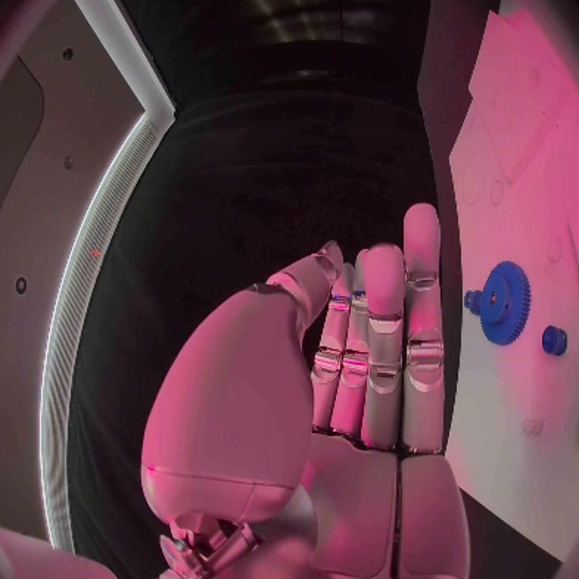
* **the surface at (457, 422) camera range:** 15.8 centimetres.
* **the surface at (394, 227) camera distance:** 60.4 centimetres.
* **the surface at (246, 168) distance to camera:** 85.1 centimetres.
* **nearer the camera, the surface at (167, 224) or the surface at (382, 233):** The surface at (382, 233).
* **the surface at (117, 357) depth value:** 77.3 centimetres.
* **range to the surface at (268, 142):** 87.1 centimetres.
